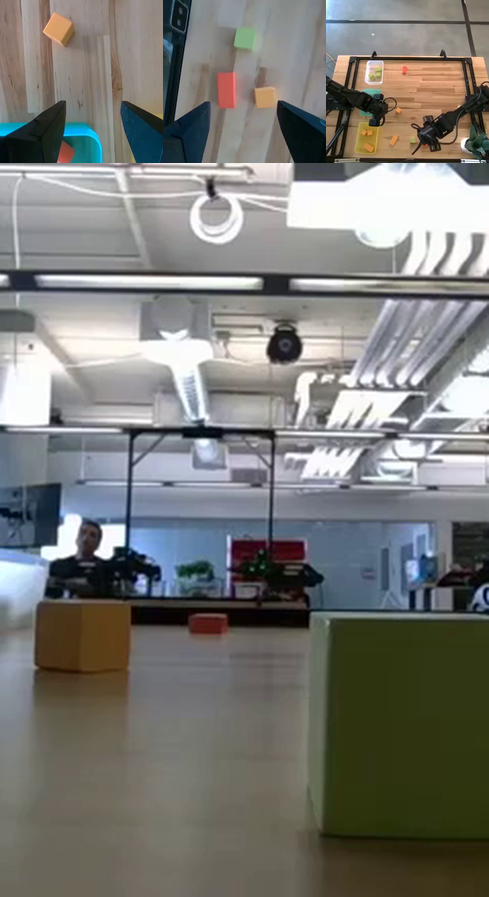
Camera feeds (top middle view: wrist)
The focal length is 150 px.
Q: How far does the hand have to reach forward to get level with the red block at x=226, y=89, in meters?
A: 0.132 meters
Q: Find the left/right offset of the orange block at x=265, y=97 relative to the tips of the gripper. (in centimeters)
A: 4.3 centimeters to the right
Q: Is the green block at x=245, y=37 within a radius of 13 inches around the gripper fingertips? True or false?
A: true
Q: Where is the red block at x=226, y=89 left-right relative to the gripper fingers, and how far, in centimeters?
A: 1.8 centimeters to the left
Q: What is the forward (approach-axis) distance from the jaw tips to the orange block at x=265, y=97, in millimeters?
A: 112 millimeters
